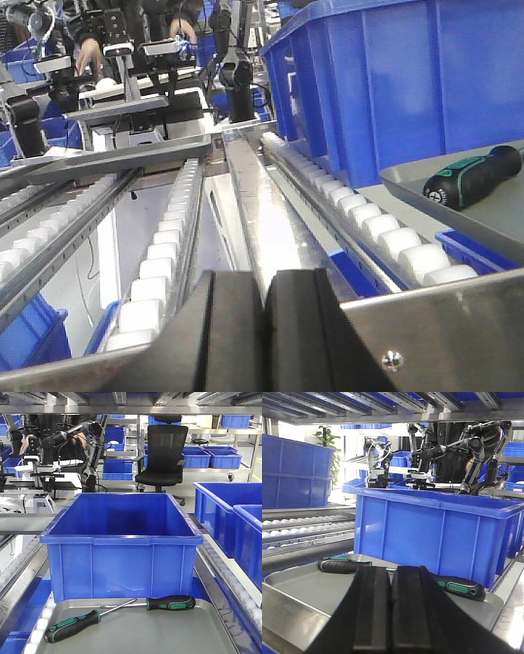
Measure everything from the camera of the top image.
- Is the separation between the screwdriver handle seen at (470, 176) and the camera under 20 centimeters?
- No.
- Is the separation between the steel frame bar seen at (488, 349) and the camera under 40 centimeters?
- Yes.
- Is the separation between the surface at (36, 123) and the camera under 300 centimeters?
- Yes.
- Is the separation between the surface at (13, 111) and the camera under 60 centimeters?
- No.
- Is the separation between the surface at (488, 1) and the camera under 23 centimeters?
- No.
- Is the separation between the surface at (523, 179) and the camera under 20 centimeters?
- No.
